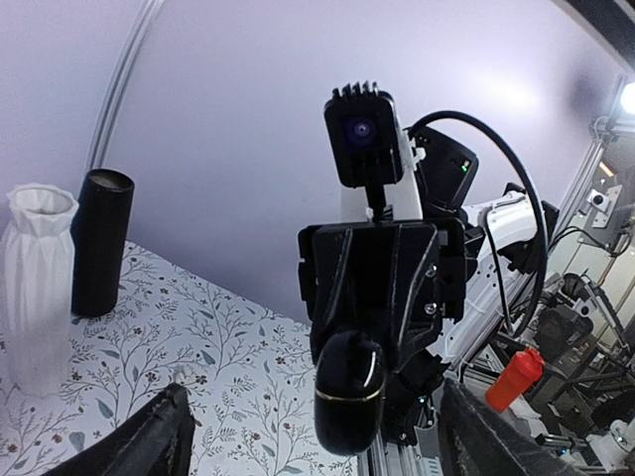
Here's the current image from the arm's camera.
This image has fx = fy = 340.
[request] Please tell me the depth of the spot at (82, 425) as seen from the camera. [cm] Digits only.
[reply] 28.0
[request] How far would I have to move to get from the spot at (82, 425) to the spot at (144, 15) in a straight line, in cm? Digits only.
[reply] 72.8
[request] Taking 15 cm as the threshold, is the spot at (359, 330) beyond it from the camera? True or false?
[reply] false
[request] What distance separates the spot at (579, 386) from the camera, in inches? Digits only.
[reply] 94.5
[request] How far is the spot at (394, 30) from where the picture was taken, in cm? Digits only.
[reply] 56.4
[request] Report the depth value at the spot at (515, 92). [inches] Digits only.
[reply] 23.0
